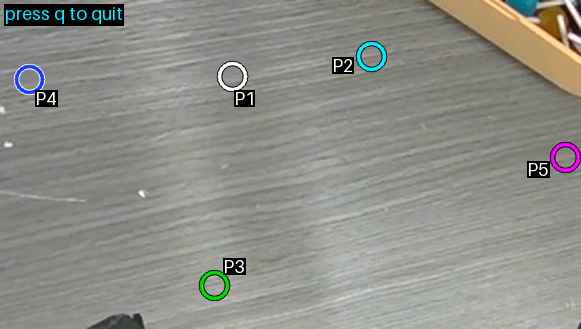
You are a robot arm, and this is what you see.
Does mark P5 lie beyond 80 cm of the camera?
no
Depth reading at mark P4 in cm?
31.9 cm
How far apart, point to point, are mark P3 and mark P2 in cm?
12.5 cm
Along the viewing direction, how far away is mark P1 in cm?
33.0 cm
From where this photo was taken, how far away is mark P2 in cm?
33.9 cm
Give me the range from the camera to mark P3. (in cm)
32.3 cm
